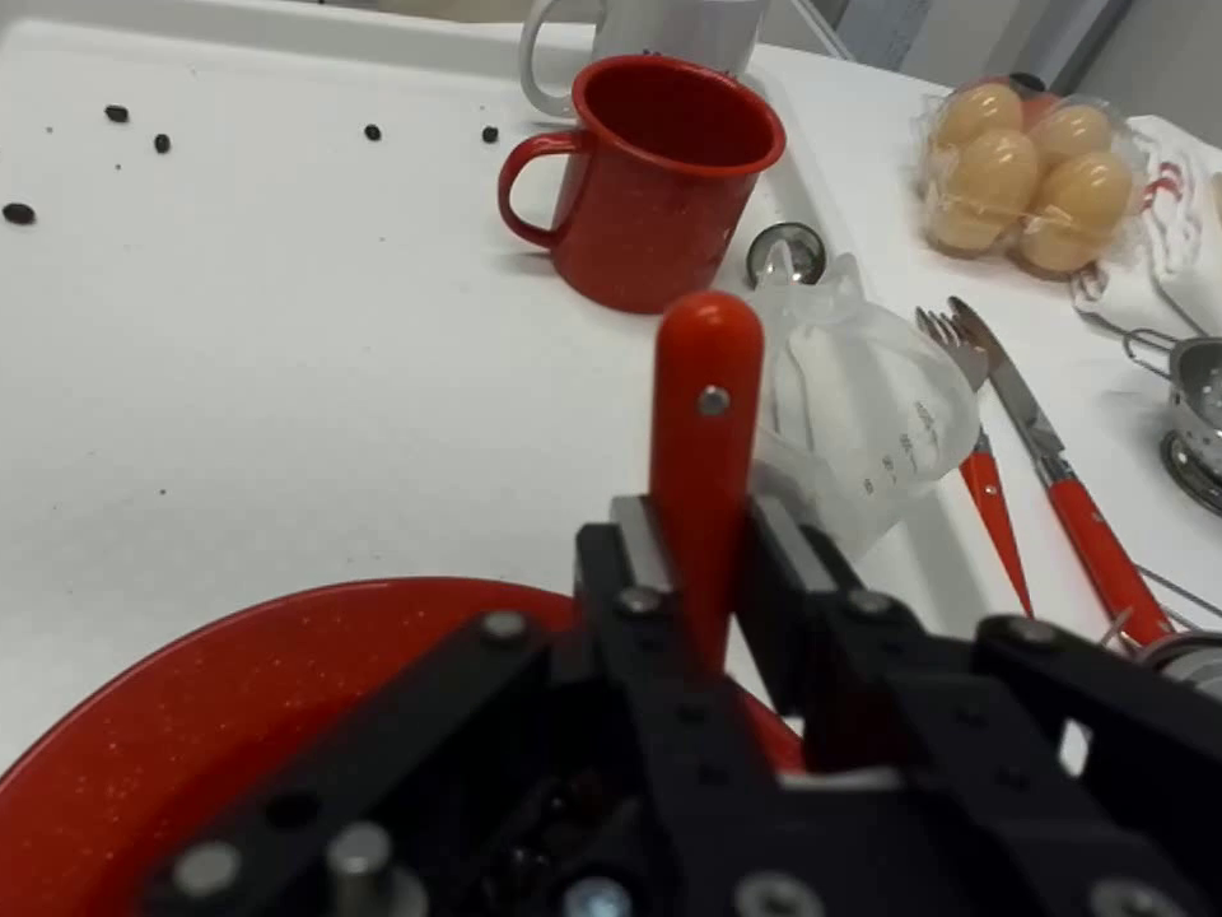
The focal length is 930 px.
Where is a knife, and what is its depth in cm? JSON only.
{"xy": [1095, 535], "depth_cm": 36.5}
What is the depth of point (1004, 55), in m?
1.191
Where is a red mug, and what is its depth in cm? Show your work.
Position in the image: (656, 191)
Endpoints: (572, 287), (695, 64)
Apparent span = sqrt((695 - 572)^2 + (287 - 64)^2) = 255 px
Real span ≈ 11.0 cm
Depth = focal length * real span / apparent span = 930 * 11.0 / 255 = 40.1 cm
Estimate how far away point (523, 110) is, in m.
0.512
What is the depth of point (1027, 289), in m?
0.477
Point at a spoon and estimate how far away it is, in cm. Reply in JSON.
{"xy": [708, 395], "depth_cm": 15.1}
